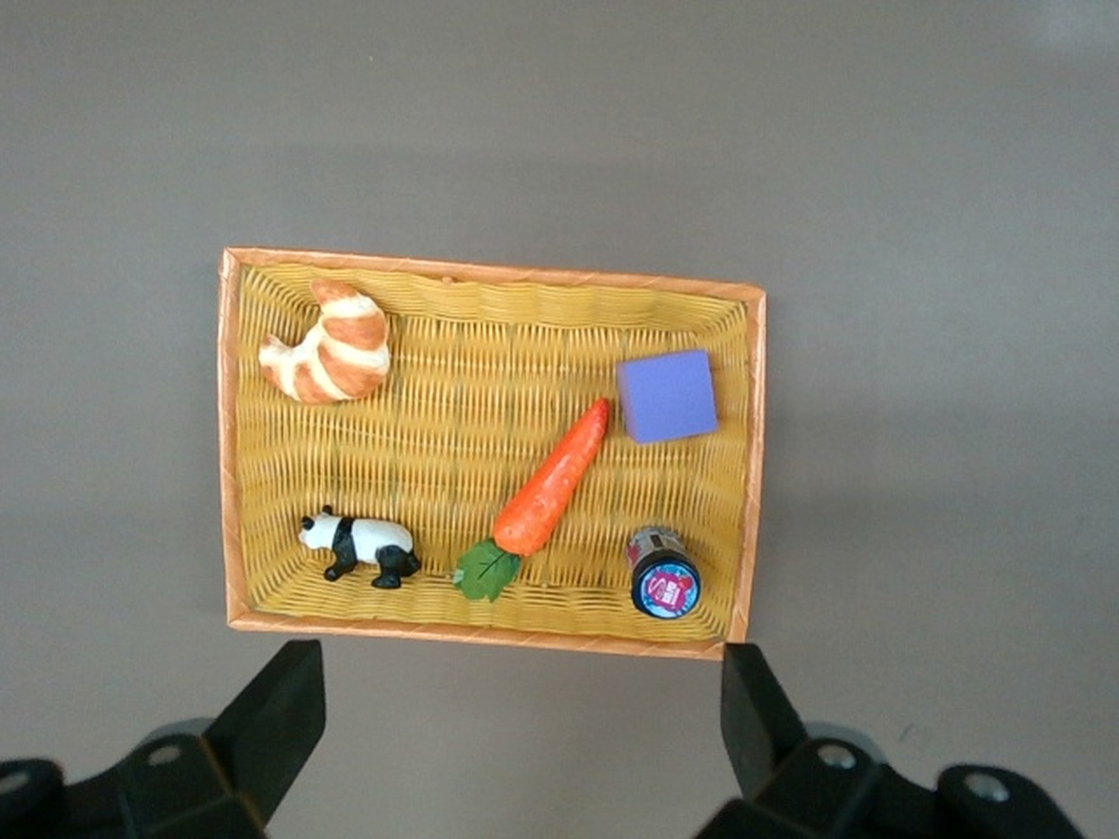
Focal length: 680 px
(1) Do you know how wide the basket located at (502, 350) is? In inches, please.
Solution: 11.1 inches
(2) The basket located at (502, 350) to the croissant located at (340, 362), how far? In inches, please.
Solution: 5.0 inches
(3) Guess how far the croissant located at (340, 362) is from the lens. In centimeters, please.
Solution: 50.0 centimeters
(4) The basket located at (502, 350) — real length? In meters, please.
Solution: 0.397 meters
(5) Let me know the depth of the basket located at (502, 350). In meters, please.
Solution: 0.549 meters
